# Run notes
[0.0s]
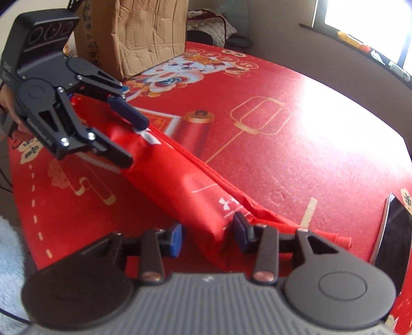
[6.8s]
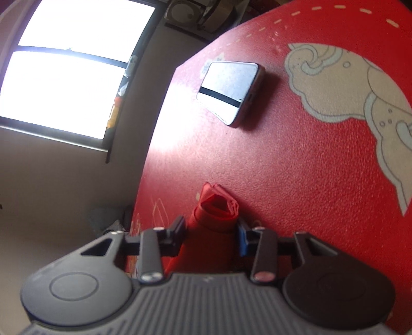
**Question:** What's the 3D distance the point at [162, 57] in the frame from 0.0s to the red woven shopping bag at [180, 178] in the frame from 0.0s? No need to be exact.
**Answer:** Just about 494 mm.

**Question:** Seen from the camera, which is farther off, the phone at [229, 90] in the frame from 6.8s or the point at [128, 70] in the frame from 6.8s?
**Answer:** The point at [128, 70] in the frame from 6.8s is farther.

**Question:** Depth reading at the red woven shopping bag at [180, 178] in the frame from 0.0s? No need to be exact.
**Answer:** Approximately 147 mm.

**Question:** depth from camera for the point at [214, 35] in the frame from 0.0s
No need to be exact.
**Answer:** Around 938 mm.

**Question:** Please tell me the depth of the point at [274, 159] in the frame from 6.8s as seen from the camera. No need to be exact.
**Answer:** I'd estimate 158 mm.

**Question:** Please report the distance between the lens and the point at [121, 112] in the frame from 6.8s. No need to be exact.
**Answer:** I'd estimate 1349 mm.

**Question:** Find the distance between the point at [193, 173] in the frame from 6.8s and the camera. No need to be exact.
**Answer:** 295 mm or so.

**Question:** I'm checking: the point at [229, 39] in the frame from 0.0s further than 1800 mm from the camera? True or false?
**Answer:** false

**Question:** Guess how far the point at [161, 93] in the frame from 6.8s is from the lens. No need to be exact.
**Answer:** About 1408 mm from the camera.

